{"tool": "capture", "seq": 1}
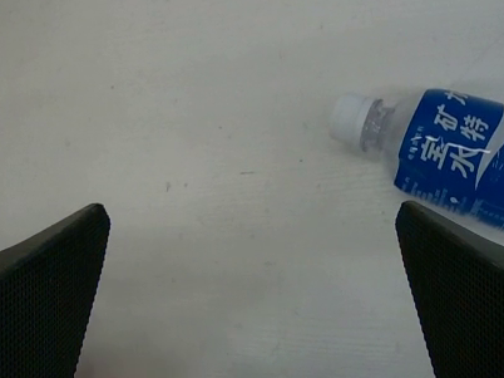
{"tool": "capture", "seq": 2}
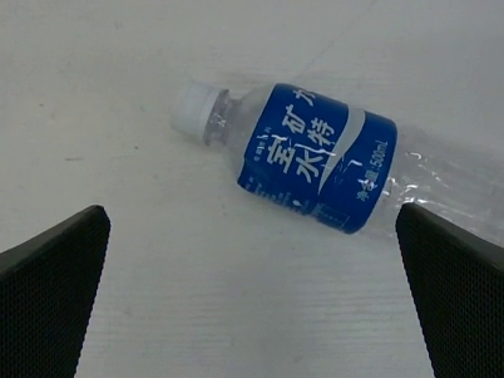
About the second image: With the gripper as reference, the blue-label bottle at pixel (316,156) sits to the right.
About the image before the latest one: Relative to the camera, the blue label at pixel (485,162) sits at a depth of 9 inches.
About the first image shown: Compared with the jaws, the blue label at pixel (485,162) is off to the right.
